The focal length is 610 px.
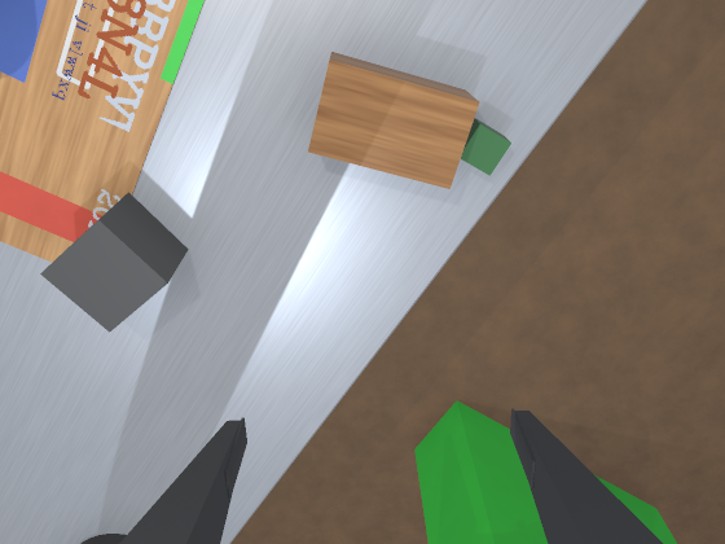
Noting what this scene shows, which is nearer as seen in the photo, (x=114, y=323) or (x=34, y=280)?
(x=114, y=323)

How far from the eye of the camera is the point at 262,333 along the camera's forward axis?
46.2 centimetres

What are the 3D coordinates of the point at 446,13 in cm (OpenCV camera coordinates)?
(5.1, -15.6, 37.0)

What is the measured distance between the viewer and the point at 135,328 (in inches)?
18.01

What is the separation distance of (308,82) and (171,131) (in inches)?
3.73

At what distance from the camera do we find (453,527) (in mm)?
1035

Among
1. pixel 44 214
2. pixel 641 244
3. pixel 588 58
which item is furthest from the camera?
pixel 641 244

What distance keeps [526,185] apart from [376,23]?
0.74m

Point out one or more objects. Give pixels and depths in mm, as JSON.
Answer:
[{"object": "block", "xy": [117, 263], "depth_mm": 374}, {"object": "cube", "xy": [484, 147], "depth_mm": 381}]

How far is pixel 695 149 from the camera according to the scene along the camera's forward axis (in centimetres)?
104.1

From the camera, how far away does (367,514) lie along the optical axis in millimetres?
1382

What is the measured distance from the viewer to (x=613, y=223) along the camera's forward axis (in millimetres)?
1095

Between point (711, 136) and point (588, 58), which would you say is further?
point (711, 136)

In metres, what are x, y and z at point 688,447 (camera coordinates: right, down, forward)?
(0.711, 0.383, 1.320)

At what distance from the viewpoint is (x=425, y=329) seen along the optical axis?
1179mm

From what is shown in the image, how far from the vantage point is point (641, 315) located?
1.18 meters

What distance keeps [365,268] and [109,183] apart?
18.3 centimetres

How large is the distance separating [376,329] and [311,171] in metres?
0.13
